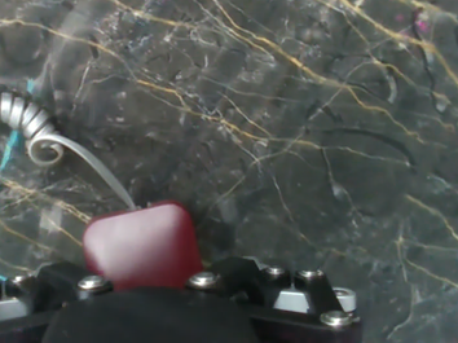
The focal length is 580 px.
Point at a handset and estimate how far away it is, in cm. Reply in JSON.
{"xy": [142, 246], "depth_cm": 23.9}
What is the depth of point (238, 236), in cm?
26.6
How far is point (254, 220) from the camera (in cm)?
26.5
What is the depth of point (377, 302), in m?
0.28
